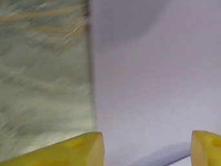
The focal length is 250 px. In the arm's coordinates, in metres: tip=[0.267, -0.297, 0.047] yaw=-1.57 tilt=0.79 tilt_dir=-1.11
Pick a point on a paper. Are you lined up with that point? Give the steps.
Paper: pixel (172, 69)
Going straight down, the gripper lands at: (99, 119)
Error right in the image ≈ 0.048 m
Error up in the image ≈ 0.017 m
Image right, in the arm's axes = (cos(yaw), sin(yaw)) = (cos(-1.57), sin(-1.57)) = (0.001, -1.000)
Image up, in the arm's axes = (-sin(yaw), cos(yaw)) = (1.000, 0.001)
Move = error right × image right + error up × image up = 0.048 × (0.001, -1.000) + 0.017 × (1.000, 0.001) = (0.017, -0.048) m
Goal = tip + move = (0.267, -0.297) + (0.017, -0.048) = (0.284, -0.345) m
Distance to move = √(0.017² + (-0.048)²) = 0.051 m
Lined up (within 0.02 m)? 0.051 ≥ 0.02, so no
